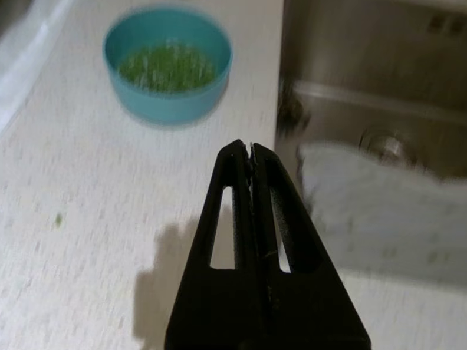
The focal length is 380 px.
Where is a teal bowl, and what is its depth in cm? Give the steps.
Pixel: (154, 25)
Endpoints: (167, 6), (167, 124)
Size in pixels = 124 - 6 = 118 px
True size ≈ 10.5 cm
Distance = focal length · true size / size in pixels = 380 · 10.5 / 118 = 33.8 cm
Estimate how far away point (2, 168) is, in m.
0.31
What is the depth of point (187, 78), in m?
0.34
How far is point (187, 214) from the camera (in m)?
0.30
